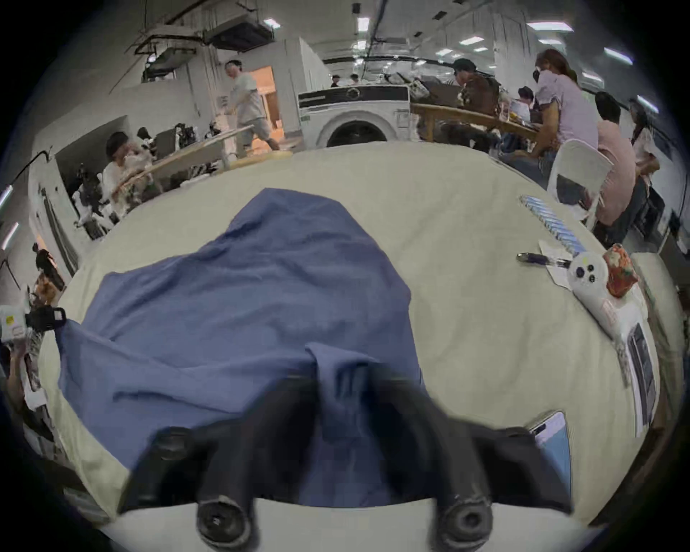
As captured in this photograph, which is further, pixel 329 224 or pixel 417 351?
pixel 329 224

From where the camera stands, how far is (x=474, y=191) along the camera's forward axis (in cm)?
34.9

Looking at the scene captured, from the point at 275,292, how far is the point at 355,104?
110.1 cm

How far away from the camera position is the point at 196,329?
0.469 feet

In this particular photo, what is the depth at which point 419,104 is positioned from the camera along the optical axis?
2.565ft

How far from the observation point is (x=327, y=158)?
58.3 centimetres

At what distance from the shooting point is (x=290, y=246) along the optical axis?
0.195m

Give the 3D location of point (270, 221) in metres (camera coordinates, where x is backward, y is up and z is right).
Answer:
(-0.220, 0.063, -0.086)

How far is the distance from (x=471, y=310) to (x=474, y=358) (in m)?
0.050

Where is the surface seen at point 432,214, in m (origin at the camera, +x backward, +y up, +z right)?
(-0.288, 0.096, 0.135)

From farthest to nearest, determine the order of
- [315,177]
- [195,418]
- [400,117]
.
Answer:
[400,117] → [315,177] → [195,418]

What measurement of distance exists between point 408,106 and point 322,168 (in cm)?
76.6

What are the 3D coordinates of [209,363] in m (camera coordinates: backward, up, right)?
(-0.122, -0.065, -0.101)

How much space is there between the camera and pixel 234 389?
0.353 ft

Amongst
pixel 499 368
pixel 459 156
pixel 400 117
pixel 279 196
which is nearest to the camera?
pixel 499 368

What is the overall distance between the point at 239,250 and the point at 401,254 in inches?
7.08

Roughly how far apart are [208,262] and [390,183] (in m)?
0.352

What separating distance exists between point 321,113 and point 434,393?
1.190 metres

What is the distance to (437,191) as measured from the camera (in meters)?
0.346

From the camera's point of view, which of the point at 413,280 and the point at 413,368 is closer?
the point at 413,368

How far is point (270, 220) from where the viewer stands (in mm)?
222

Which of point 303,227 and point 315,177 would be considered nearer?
point 303,227

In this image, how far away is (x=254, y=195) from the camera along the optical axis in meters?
0.409
